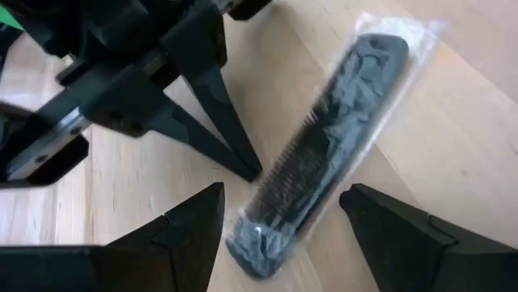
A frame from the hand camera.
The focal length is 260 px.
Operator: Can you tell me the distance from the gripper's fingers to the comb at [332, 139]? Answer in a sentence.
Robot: It measures 3.1 centimetres.
